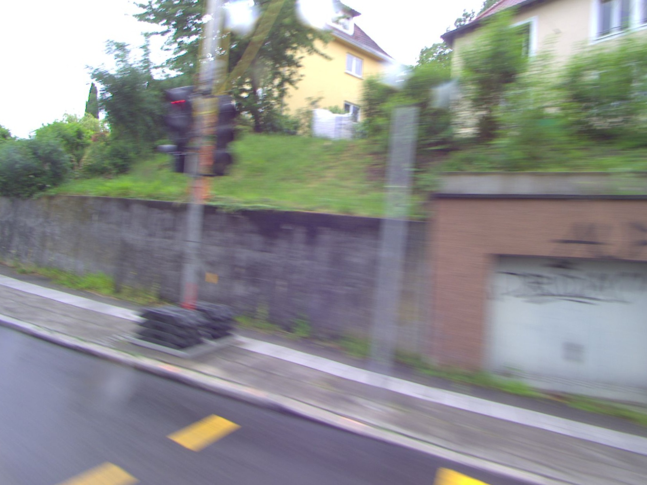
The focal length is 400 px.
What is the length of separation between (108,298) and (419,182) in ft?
20.5

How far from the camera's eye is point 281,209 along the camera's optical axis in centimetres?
679

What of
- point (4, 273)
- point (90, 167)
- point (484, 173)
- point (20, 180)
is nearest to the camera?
point (484, 173)

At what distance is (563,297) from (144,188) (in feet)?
25.5

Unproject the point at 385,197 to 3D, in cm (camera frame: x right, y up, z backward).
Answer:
(112, 79, -717)

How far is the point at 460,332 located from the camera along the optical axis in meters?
5.41

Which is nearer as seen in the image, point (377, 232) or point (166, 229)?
point (377, 232)

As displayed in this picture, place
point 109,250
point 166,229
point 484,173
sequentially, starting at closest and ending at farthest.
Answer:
point 484,173 → point 166,229 → point 109,250

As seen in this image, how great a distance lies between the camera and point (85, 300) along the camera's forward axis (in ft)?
24.1

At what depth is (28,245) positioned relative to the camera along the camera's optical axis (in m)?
10.1

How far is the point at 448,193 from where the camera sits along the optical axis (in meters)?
6.00

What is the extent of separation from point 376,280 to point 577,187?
3070 mm

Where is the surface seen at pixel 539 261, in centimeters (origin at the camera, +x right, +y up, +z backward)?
(300, -26, -541)

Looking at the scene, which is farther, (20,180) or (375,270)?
(20,180)

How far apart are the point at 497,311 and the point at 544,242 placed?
1.12 meters

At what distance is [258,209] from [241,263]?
3.08 ft

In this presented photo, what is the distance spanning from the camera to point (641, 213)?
4.76 meters

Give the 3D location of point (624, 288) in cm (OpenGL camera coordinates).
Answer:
(393, -57, -504)

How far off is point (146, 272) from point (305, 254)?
347 cm

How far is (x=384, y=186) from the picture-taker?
302 inches

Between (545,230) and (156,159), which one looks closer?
(545,230)

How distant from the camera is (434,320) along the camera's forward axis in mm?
5565

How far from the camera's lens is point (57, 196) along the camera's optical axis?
9.69 m
